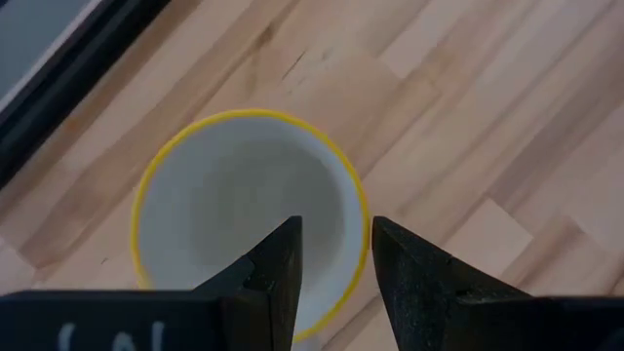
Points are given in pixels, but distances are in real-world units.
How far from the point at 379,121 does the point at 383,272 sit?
143 millimetres

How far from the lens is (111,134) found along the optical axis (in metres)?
0.221

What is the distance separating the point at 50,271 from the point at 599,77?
40.5 cm

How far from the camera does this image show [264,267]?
69 mm

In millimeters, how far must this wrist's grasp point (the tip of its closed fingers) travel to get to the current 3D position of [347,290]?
20

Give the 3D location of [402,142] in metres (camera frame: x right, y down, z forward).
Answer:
(0.060, -0.025, 0.217)

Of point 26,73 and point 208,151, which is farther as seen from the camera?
point 26,73

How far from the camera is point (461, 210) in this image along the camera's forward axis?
216mm

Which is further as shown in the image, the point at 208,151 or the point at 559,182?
the point at 559,182

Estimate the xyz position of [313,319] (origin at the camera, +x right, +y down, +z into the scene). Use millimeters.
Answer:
(0, 50, 112)

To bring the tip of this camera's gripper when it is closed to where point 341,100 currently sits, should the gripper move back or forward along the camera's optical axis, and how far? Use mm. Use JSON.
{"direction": "forward", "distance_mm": 108}

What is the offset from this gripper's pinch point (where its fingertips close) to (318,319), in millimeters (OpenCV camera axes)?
(-9, 31, 2)

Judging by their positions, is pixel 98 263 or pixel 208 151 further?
pixel 98 263

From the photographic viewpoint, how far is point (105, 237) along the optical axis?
22.1 centimetres

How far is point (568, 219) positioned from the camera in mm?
215

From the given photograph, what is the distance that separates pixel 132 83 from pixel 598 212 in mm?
335

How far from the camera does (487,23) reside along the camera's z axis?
0.707 feet

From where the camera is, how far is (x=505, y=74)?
215 millimetres

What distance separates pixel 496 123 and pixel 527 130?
0.022 metres

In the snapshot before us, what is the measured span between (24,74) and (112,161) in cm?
8.2

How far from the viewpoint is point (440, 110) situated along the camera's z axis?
0.710 ft

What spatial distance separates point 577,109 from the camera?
214mm

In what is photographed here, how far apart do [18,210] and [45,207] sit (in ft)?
0.064

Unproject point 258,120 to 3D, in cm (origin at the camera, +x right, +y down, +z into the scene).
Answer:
(-2.0, -2.1, 11.5)

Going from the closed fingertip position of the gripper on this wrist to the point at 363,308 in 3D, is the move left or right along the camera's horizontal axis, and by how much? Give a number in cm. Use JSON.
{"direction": "right", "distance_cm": 2.4}
